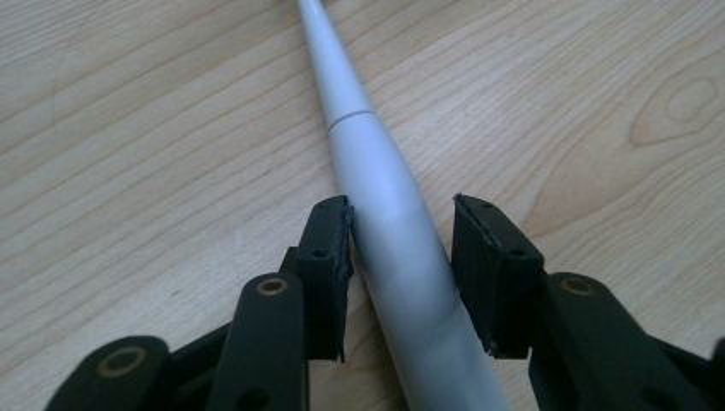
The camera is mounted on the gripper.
(1) camera to the point at x=84, y=348 distance pls
Use a full sentence.
Solution: Seen from the camera, the point at x=84, y=348 lies at a depth of 11.0 cm.
(2) How much farther from the camera is the point at x=667, y=170 than the point at x=375, y=129? Use a full sentence.
Solution: How much farther the point at x=667, y=170 is than the point at x=375, y=129 from the camera: 3.2 cm.
(3) what depth is the point at x=139, y=21 at
Use a full sentence.
Solution: The point at x=139, y=21 has a depth from the camera of 13.4 cm.
(4) Which one is deeper in the image, the point at x=585, y=81 or the point at x=423, y=242? Use a full sentence.
Solution: Of the point at x=423, y=242 and the point at x=585, y=81, the more distant from the viewpoint is the point at x=585, y=81.
(5) Distance of the point at x=418, y=202 from camera < 20 cm?
Solution: Yes.
(6) How far are the point at x=84, y=348 and the point at x=375, y=129 from each other? Use a full sentence.
Solution: Taking depth into account, the point at x=84, y=348 and the point at x=375, y=129 are 10.7 cm apart.
